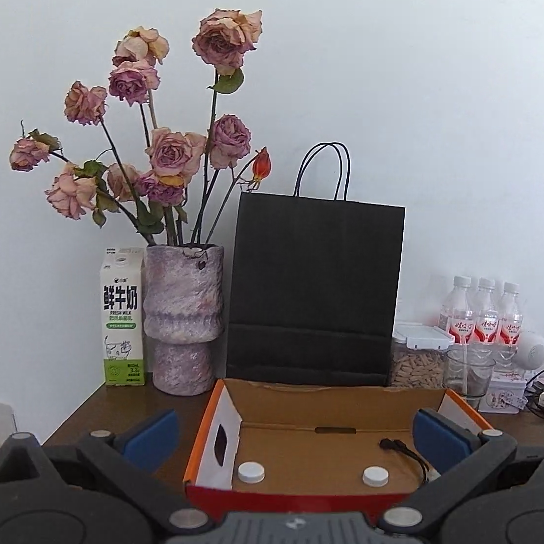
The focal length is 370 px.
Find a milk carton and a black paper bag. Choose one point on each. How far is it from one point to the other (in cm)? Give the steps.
Milk carton: at (121, 270), depth ≈ 53.8 cm
Black paper bag: at (317, 266), depth ≈ 54.1 cm
Gap across the image ≈ 31.3 cm
Depth gap = 54.1 - 53.8 = 0.3 cm
Straight-line distance = sqrt(gap across the image^2 + depth gap^2) = sqrt(31.3^2 + 0.3^2) = 31.3 cm
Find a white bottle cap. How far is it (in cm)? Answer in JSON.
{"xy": [249, 472], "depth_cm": 37.8}
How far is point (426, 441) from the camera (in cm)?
12.4
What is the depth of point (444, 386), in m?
0.57
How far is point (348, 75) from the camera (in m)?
0.57
